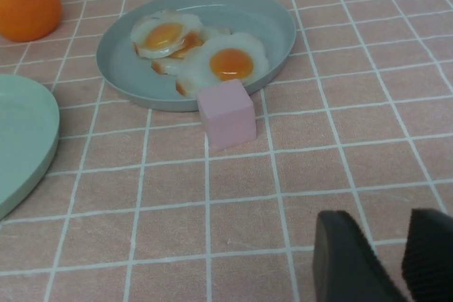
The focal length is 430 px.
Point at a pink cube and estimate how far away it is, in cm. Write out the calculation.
Location: (228, 114)
Endpoints: (220, 82), (235, 144)
Size in pixels = √((235 - 220)² + (144 - 82)²) = 64 px
Physical size ≈ 4.7 cm
Distance = focal length × physical size / size in pixels = 430 × 4.7 / 64 = 31.6 cm
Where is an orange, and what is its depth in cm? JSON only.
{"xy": [23, 7], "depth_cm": 44.4}
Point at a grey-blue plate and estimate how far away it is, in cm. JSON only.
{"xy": [254, 11], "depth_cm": 44.6}
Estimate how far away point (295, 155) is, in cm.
30.7
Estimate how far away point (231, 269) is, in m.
0.25
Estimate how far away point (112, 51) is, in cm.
42.4
